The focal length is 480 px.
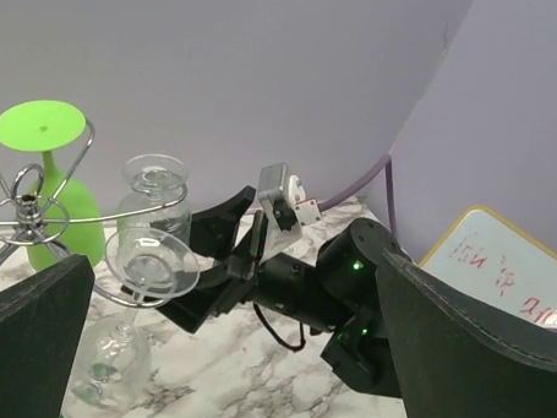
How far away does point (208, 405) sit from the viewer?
0.629 metres

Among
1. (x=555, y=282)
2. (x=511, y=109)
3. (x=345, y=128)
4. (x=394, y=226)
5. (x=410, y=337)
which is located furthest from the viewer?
(x=394, y=226)

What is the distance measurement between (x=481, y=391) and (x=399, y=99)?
3.159ft

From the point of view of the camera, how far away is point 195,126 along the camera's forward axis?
0.785 m

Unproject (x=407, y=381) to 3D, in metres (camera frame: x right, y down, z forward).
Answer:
(0.033, 0.044, 0.124)

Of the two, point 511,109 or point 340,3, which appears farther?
point 511,109

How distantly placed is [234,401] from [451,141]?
65.4 cm

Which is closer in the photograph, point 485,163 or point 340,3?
point 340,3

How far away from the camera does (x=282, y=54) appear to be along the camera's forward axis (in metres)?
0.769

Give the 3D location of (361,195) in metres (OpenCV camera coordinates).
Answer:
(0.199, -0.033, 1.166)

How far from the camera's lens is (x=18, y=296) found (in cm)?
10.6

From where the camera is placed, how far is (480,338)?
0.085 m

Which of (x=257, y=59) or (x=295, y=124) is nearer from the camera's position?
(x=257, y=59)

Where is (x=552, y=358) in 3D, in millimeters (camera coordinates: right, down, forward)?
(40, 22, 72)

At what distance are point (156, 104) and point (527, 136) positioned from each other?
2.065 feet

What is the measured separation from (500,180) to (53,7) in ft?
2.564

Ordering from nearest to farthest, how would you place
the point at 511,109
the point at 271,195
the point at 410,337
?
1. the point at 410,337
2. the point at 271,195
3. the point at 511,109

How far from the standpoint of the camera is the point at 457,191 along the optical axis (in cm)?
97.6

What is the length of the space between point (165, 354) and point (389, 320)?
58.3 cm

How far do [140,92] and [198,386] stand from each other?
0.424m

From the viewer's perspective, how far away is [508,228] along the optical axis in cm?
75.9

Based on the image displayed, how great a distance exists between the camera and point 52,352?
118 millimetres

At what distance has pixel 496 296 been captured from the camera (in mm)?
740
